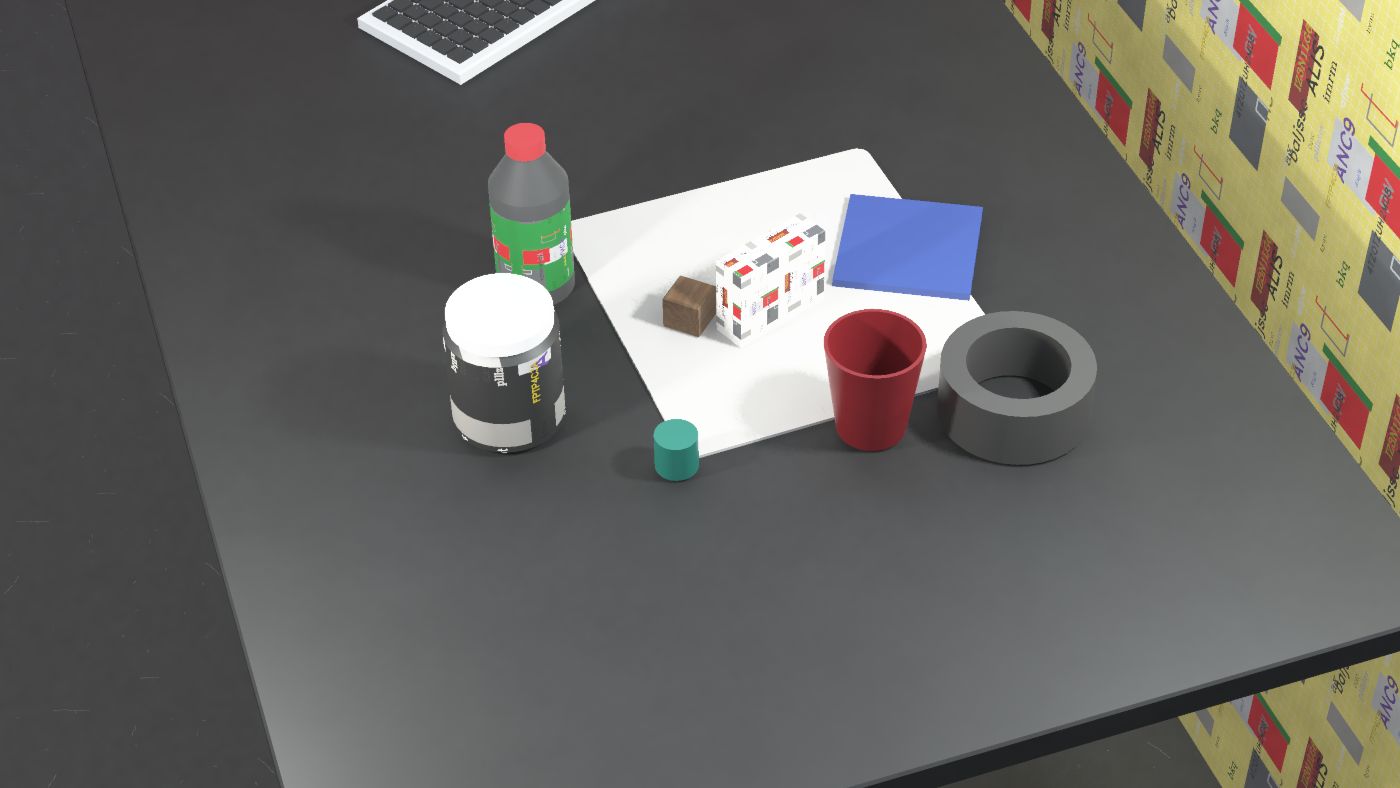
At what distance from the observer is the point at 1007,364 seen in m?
1.808

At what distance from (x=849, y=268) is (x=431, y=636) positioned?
0.472 metres

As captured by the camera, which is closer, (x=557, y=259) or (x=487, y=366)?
(x=487, y=366)

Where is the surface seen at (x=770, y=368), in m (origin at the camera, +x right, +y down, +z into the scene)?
(0.053, -0.019, 1.825)

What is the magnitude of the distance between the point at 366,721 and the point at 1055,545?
49.0 cm

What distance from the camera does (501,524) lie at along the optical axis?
1715mm

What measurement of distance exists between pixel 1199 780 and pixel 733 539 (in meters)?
1.073

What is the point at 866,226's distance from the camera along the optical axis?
193.3 centimetres

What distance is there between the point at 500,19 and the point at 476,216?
0.833ft

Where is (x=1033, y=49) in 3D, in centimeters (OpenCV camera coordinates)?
(29.1, -30.1, 212.0)

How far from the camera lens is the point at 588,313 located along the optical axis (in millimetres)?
1877

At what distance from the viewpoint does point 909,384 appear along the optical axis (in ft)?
5.627

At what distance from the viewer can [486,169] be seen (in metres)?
2.008

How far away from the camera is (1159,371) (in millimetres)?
1820

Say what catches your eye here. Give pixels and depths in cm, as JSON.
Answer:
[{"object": "cylinder", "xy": [676, 449], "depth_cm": 171.9}, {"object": "jar", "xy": [504, 363], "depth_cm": 170.1}]

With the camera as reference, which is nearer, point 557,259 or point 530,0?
point 557,259

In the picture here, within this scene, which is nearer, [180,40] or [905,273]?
[905,273]

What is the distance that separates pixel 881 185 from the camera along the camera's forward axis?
1.981 m
